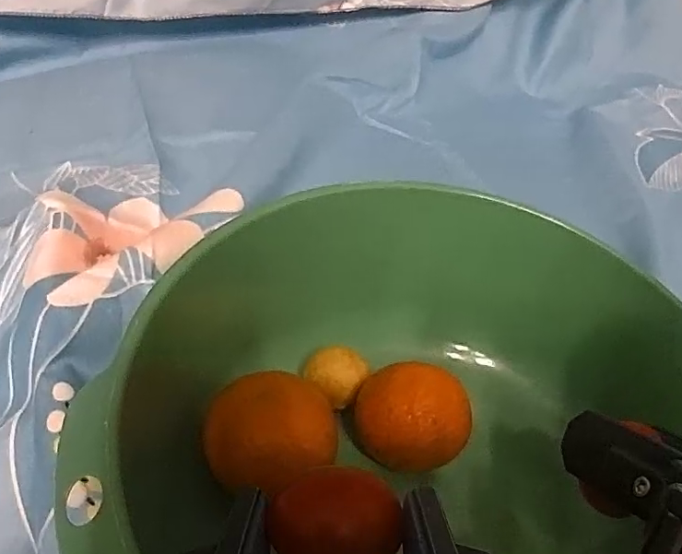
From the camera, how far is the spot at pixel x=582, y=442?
13.5 cm

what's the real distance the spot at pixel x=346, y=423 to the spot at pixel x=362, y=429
1.6 cm

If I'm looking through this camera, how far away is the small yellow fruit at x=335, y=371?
20.8 cm

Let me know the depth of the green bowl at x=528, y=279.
22.3 cm

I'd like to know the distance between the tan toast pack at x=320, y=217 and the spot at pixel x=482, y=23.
I don't see the tan toast pack anywhere in the frame.

